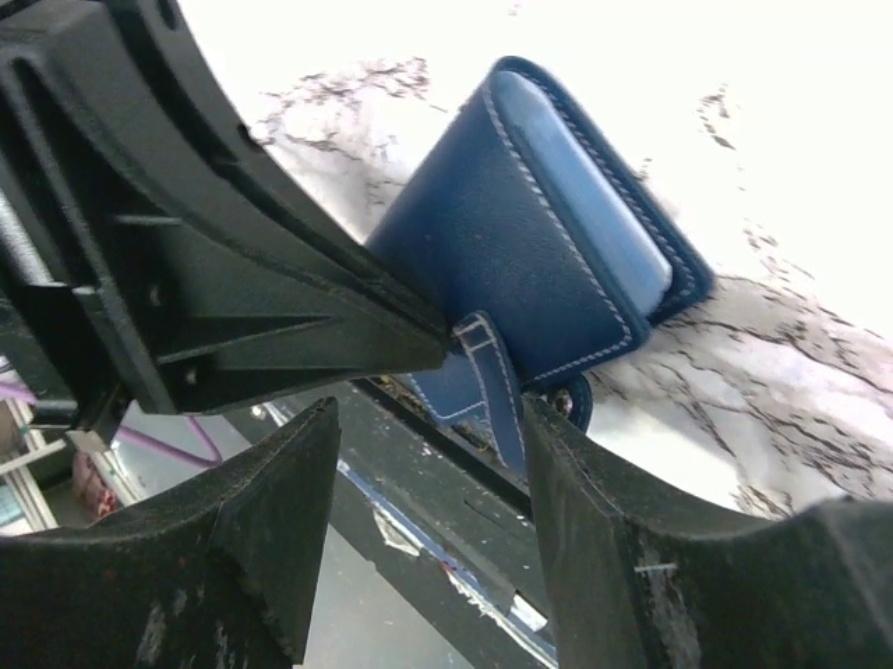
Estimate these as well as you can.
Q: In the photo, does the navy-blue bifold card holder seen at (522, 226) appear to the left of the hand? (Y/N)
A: N.
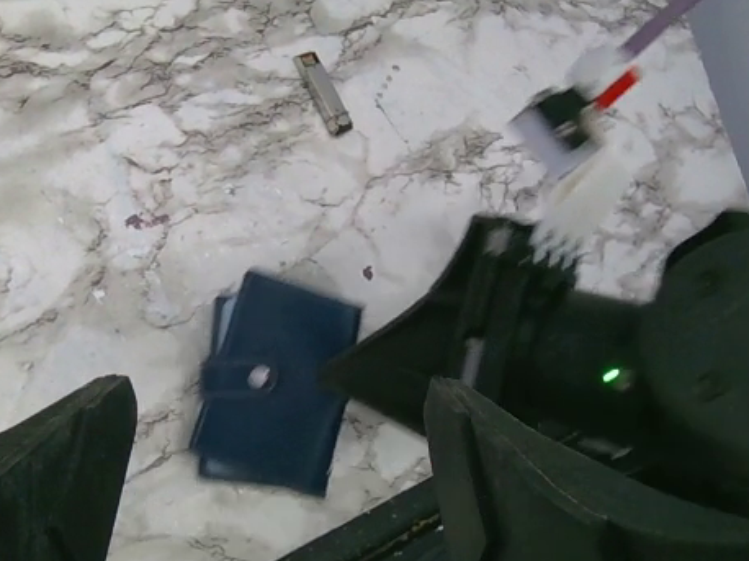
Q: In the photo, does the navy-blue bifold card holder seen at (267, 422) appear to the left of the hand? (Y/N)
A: Y.
